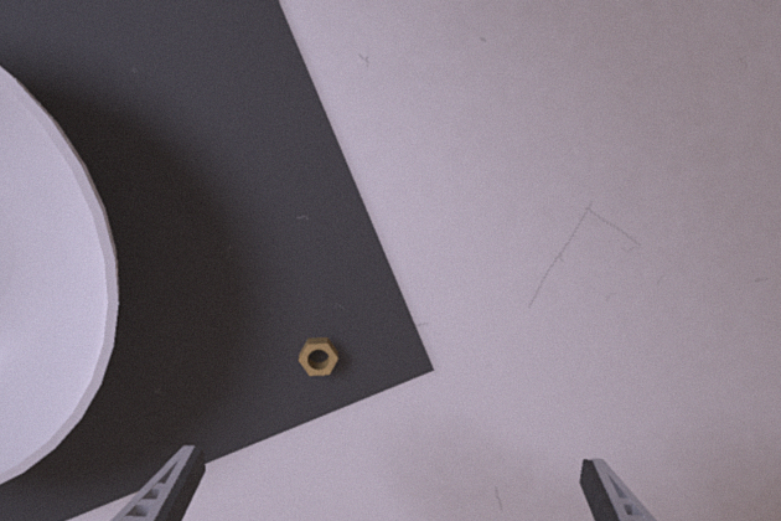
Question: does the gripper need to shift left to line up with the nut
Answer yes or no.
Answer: yes

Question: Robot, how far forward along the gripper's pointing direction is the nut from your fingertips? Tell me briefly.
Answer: Approximately 77 millimeters.

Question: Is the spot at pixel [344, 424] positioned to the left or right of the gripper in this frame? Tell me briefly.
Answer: Going by the photo, left.

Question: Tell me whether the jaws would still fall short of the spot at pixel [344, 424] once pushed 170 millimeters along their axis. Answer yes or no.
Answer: no

